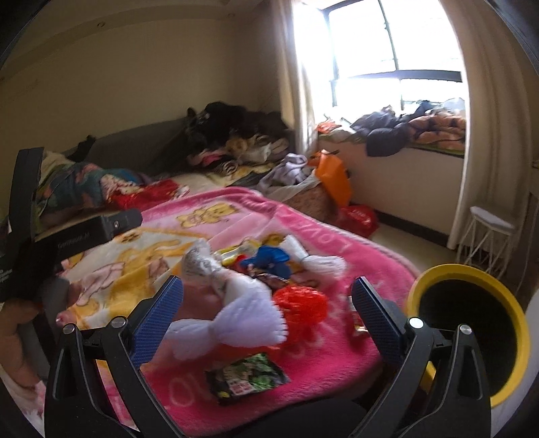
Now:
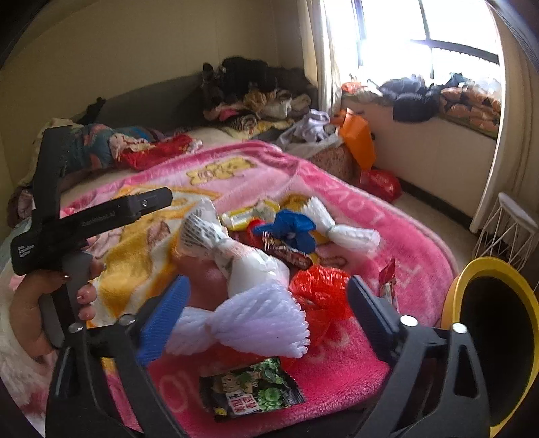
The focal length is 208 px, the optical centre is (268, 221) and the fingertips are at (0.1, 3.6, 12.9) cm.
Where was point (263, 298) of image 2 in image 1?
[251, 301]
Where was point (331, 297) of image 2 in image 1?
[303, 305]
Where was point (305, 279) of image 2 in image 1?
[282, 294]
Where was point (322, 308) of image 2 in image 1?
[296, 312]
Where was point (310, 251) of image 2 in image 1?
[287, 277]
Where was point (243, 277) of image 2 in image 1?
[235, 293]
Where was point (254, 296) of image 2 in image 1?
[244, 299]
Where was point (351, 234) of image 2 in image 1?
[322, 261]
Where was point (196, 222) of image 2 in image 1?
[196, 256]
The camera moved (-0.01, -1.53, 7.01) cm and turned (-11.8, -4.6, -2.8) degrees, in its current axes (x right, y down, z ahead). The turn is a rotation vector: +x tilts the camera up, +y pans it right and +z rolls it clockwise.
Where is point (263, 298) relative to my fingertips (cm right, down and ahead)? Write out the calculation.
In image 1: (251, 301)
Lens distortion: small
Corrected for the turn = (251, 301) rotated by (11.8, 4.6, 2.8) degrees = (266, 254)
Parallax in y = 254 - 298 = -44 px
Pixels from centre = 254 - 221 = 33 px
Depth = (focal length * move down - pixels from centre * move ahead) / parallax = (208 * (-1.53) - 33 * 7.01) / (-44) = (-318.24 - 231.33) / (-44) = -549.57 / (-44) = 12.5 cm
Right of the camera ~ -0.3 cm
Down from the camera ~ 4.9 cm
Offset = (right, down, depth) - fingertips = (-0.3, 4.9, 12.5) - (0.1, 3.6, 12.9) = (-0.4, 1.3, -0.4) cm
Between the fingers? maybe
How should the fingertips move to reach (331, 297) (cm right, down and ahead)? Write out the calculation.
In image 1: (303, 305)
Lens distortion: small
Corrected for the turn = (303, 305) rotated by (11.8, 4.6, 2.8) degrees = (315, 261)
Parallax in y = 261 - 297 = -36 px
Pixels from centre = 261 - 221 = 40 px
Depth = (focal length * move down - pixels from centre * move ahead) / parallax = (208 * (-1.53) - 40 * 7.01) / (-36) = (-318.24 - 280.4) / (-36) = -598.64 / (-36) = 16.6 cm
Right of the camera ~ 5.5 cm
Down from the camera ~ 6.6 cm
Offset = (right, down, depth) - fingertips = (5.5, 6.6, 16.6) - (0.1, 3.6, 12.9) = (5.4, 3.0, 3.7) cm
Between the fingers? no
